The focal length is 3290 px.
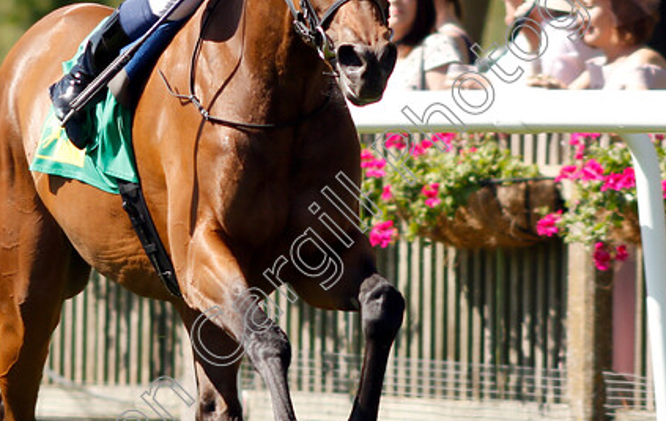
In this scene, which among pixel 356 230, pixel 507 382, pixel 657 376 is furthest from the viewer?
pixel 507 382

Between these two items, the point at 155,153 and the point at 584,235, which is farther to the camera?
the point at 584,235

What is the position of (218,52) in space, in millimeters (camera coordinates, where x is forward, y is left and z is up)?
(8093, 283, 387)

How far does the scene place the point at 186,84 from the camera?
825 cm

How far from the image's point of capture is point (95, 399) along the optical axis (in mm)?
13147

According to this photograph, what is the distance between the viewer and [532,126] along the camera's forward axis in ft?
31.6

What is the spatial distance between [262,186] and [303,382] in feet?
15.2

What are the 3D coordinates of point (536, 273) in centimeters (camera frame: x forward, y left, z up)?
(1165, -72, -22)

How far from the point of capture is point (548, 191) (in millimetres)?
11456

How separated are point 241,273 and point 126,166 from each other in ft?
4.08

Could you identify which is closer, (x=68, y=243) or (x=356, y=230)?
(x=356, y=230)

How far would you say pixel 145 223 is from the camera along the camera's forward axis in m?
8.75

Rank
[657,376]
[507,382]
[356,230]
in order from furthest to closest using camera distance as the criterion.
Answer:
[507,382]
[657,376]
[356,230]

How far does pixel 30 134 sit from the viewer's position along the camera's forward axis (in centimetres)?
973

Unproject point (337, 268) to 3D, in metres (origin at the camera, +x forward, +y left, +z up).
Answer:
(7.84, -0.01, -0.14)

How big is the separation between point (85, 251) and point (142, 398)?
351cm

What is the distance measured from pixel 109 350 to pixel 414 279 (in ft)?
5.51

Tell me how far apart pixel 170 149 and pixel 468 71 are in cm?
373

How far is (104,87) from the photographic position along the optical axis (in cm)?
888

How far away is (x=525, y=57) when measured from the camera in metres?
11.8

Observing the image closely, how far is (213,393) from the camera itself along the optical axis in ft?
28.4

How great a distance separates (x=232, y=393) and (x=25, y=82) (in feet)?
5.78
